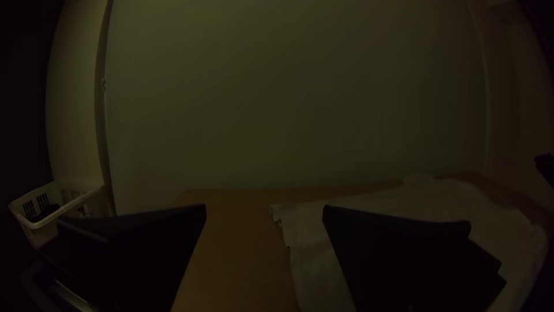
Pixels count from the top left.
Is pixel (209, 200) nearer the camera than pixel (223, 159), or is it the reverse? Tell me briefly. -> Pixel (209, 200), I think.
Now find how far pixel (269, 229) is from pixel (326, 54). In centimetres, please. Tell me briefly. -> roughly 48.4 centimeters
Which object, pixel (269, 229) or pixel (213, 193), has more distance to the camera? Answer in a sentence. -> Pixel (213, 193) is the more distant one.
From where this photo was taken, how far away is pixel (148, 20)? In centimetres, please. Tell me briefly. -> Depth: 47.7 centimeters.
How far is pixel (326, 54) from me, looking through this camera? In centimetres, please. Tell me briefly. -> Depth: 50.0 centimeters.
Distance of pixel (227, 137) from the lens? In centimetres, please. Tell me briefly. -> Roughly 56.8 centimeters.
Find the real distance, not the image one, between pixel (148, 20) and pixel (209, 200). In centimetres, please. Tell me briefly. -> About 63.9 centimeters apart.
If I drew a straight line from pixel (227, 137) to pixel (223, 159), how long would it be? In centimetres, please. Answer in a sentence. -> I'd say 6.6 centimeters.
